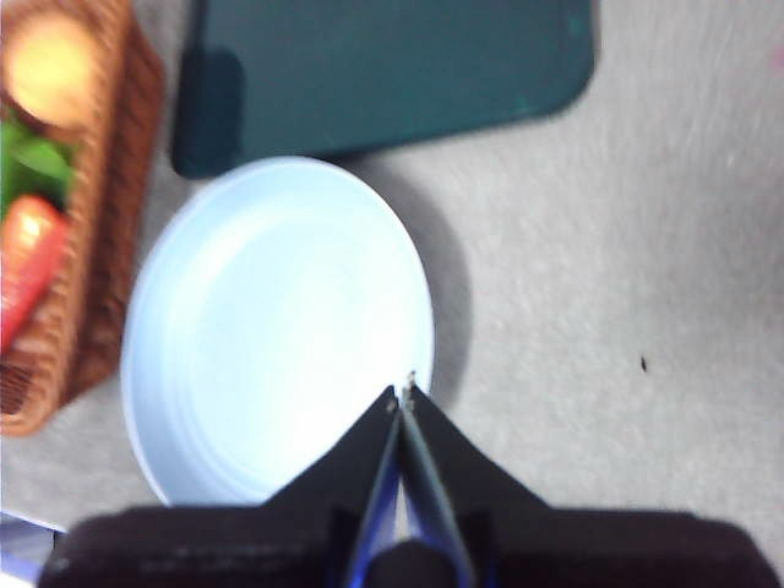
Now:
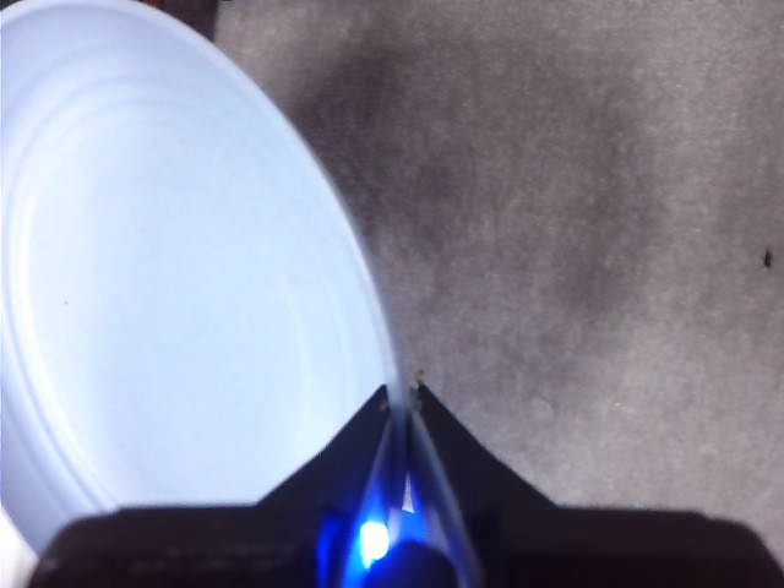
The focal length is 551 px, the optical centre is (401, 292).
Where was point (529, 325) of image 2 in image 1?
hidden
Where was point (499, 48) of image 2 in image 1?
[416, 208]
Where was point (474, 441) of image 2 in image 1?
on the gripper
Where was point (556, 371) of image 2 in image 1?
hidden
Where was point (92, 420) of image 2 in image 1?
hidden
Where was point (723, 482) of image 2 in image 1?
hidden
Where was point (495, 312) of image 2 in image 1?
hidden
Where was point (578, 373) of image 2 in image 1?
hidden
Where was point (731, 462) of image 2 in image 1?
hidden
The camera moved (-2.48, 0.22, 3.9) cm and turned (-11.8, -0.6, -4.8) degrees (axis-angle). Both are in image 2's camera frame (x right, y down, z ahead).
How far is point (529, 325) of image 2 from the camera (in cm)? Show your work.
Match in image 1: hidden, so can't triangulate
Depth by eye: about 22.9 cm
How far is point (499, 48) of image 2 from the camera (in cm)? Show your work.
Match in image 1: (416, 208)
Lens distortion: small
Without the rotation = (416, 208) rotated by (11.8, 0.6, 4.8) degrees = (435, 88)
Disparity in x = 435 - 499 = -64 px
Pixels from centre = 435 - 401 = 34 px
Depth = (focal length * move right - pixels from centre * move ahead) / disparity = (551 * (-2.48) - 34 * 3.9) / (-64) = (-1366.48 - 132.6) / (-64) = -1499.08 / (-64) = 23.4 cm
